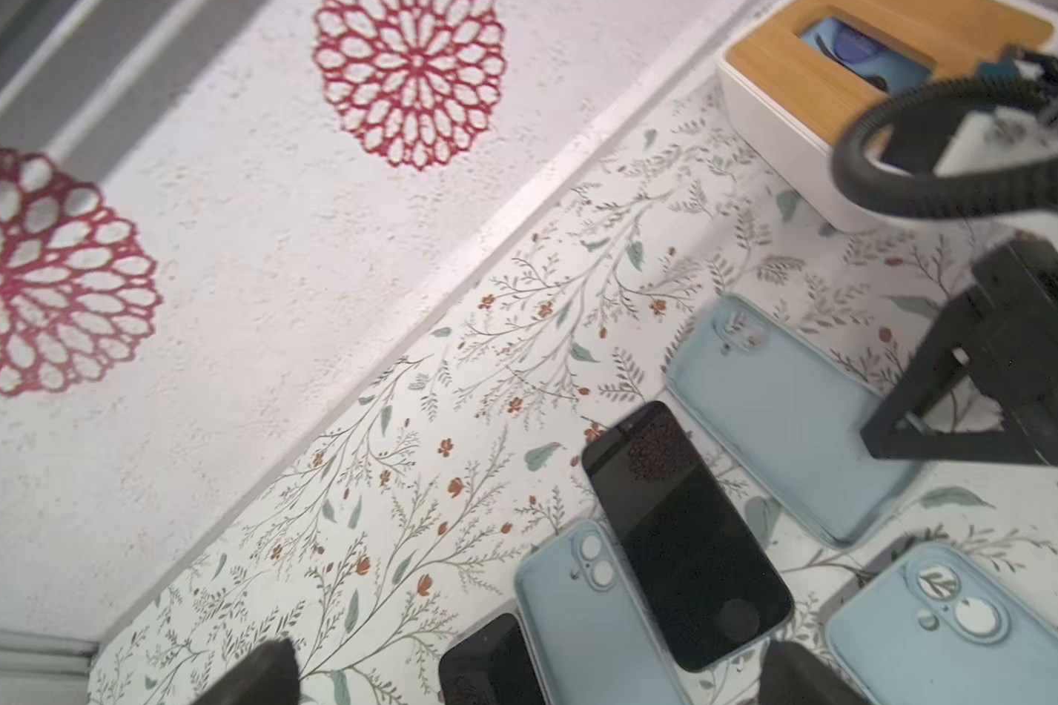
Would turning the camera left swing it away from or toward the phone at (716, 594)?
away from

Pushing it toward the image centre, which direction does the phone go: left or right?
left

